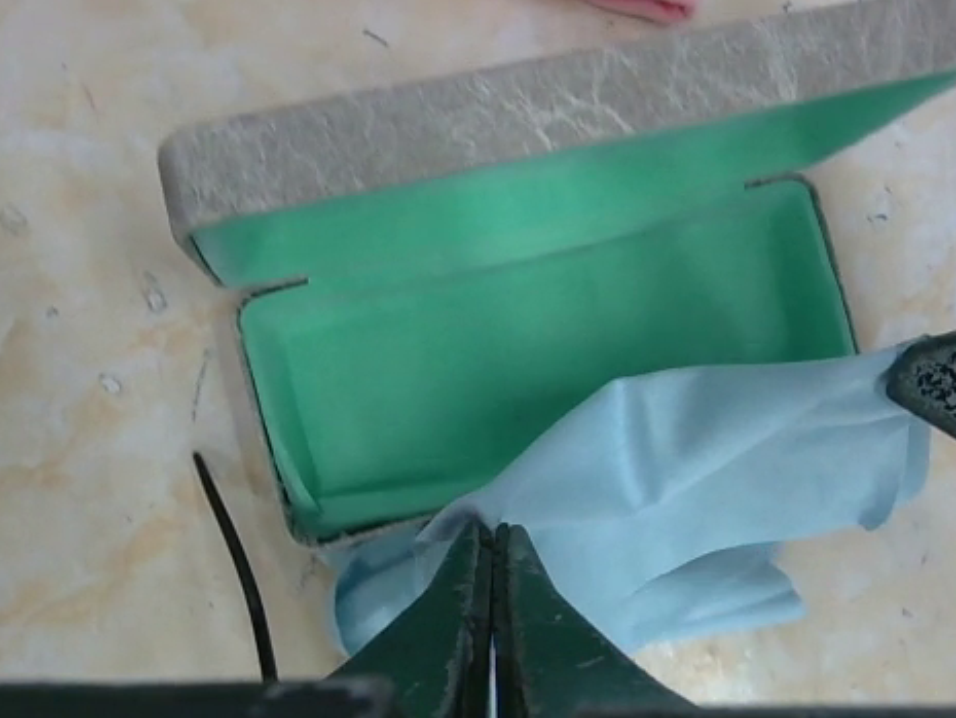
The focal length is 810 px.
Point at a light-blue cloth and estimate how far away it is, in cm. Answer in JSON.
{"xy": [660, 494], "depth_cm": 16.9}
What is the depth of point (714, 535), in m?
0.18
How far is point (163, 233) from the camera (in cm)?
20.6
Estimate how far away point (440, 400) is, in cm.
21.5
